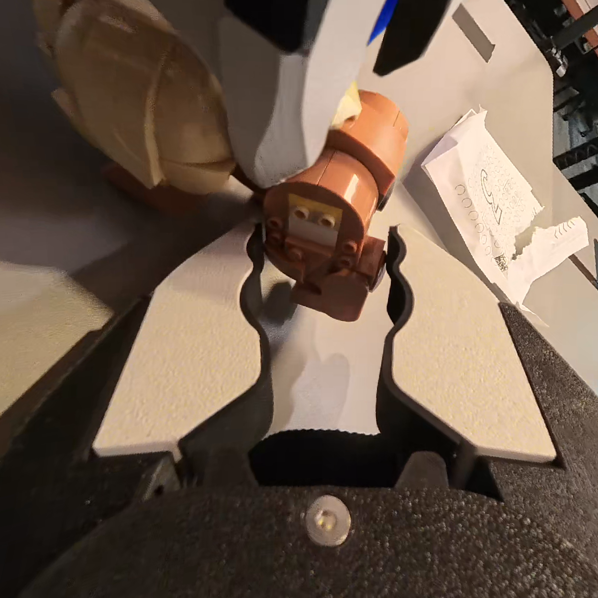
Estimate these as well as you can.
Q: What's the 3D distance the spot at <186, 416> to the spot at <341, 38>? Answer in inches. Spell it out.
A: three inches
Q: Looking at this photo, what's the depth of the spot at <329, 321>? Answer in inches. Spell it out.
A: seven inches
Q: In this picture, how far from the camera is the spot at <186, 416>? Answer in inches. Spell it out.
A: three inches
